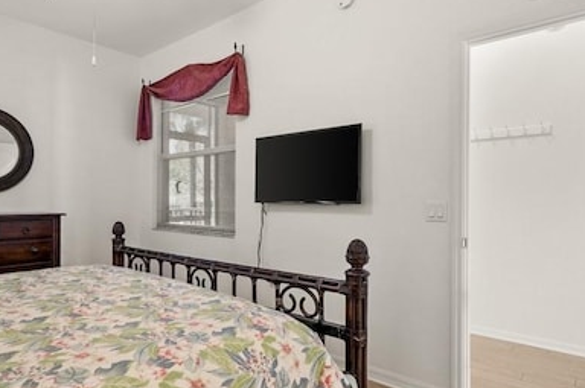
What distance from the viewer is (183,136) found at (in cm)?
406

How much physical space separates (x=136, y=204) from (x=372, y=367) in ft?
9.46

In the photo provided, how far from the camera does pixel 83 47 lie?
12.5 feet

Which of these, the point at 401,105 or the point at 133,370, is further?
the point at 401,105

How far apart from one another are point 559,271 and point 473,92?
163cm

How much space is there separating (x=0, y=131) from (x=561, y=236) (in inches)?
178

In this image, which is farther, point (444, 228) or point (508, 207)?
point (508, 207)

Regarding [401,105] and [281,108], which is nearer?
[401,105]

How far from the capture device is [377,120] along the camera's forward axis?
8.72 ft

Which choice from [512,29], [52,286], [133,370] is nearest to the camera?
[133,370]

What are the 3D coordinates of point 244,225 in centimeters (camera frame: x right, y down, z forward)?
(-41, 26, 336)

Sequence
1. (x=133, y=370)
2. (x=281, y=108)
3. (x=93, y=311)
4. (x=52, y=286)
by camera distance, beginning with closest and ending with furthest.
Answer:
1. (x=133, y=370)
2. (x=93, y=311)
3. (x=52, y=286)
4. (x=281, y=108)

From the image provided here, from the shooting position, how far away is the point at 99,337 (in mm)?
1160

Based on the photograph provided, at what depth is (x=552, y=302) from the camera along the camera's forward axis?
3.37 m

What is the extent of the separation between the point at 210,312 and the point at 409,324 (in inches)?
58.4

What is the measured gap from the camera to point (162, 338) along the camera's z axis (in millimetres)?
1175

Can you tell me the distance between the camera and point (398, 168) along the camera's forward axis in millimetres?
2564

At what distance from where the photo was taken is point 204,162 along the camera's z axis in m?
3.87

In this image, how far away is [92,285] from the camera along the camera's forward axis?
5.90ft

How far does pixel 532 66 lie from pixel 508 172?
85 cm

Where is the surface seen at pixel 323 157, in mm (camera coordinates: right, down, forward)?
(191, -240, 2797)

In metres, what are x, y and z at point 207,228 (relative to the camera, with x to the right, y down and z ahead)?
(-0.79, 0.32, 3.75)

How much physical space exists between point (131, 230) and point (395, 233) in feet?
9.37
